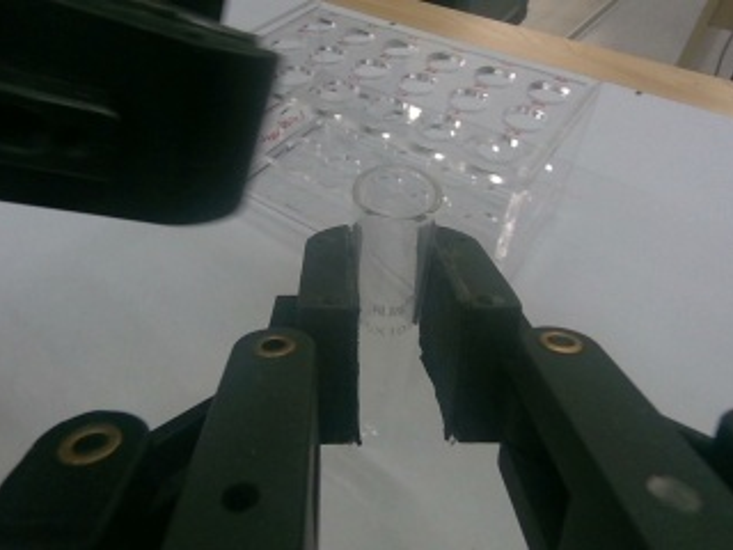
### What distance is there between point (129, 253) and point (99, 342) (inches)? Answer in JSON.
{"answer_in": 2.1}

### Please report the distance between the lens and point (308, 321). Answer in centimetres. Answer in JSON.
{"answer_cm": 7.6}

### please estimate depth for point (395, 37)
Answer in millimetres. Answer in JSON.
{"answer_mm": 240}

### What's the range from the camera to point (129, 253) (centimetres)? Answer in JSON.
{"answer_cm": 24.1}

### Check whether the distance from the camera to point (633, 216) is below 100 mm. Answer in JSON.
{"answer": false}

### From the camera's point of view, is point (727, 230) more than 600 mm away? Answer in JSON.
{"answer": false}

